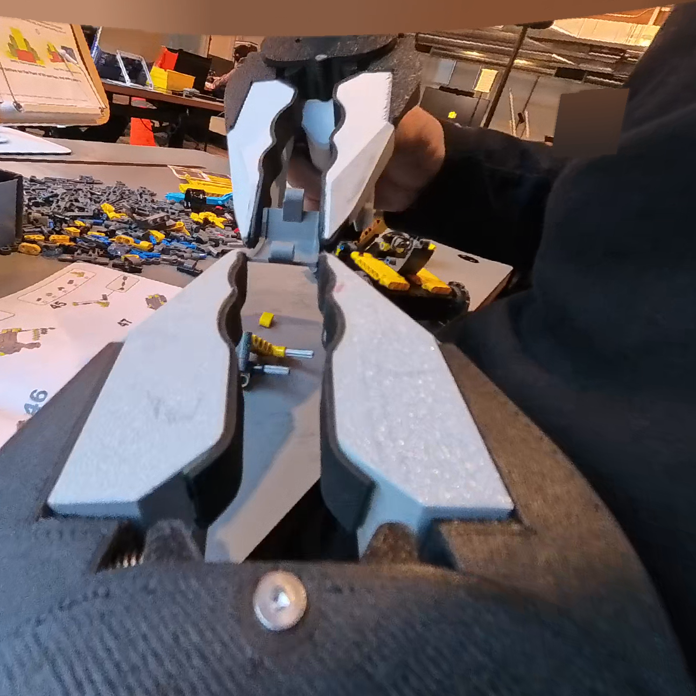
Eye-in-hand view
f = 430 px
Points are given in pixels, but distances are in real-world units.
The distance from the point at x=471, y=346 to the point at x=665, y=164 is 4 inches.
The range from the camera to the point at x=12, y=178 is 11 inches.
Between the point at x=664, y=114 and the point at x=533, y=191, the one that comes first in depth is the point at x=664, y=114.
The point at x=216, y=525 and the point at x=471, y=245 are 11 inches apart.
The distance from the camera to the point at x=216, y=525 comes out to 7 inches.
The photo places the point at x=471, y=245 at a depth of 14 inches.
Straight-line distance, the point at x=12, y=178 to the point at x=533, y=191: 15 inches.
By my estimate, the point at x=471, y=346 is 10 inches from the camera.
